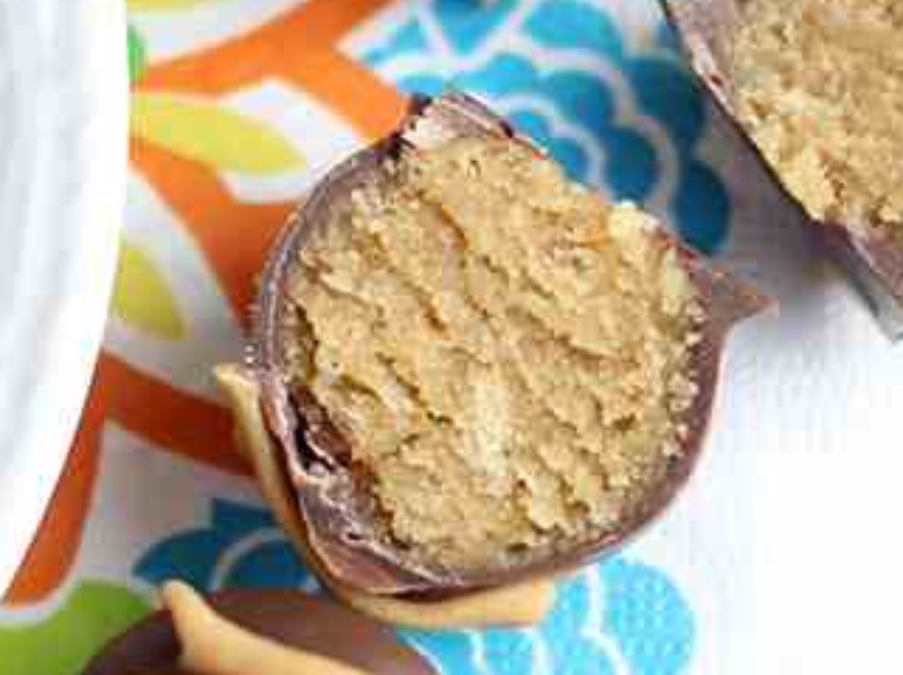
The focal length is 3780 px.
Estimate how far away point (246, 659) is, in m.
0.231
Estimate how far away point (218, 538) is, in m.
0.256
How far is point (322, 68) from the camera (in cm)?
26.6
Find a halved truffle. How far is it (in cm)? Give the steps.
Position in the image: (476, 372)
Opposite edges: (369, 608), (561, 170)
Size in pixels = sqrt((561 - 369)^2 + (608 - 170)^2) = 478 px
Physical size: about 3.2 cm
Distance from the camera = focal length * physical size / size in pixels = 3780 * 3.2 / 478 = 25.3 cm
